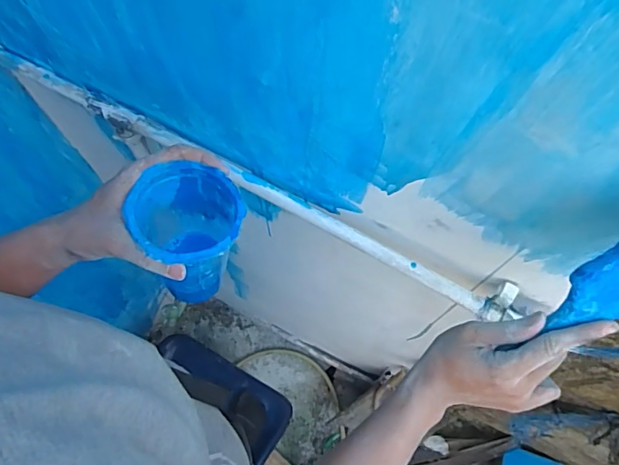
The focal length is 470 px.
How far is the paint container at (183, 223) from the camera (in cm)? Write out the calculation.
Endpoints: (186, 160), (186, 303)
Physical size ~ 13.1 cm
Size in pixels = 303 - 160 = 143 px
Depth = focal length * physical size / size in pixels = 470 * 13.1 / 143 = 43.1 cm
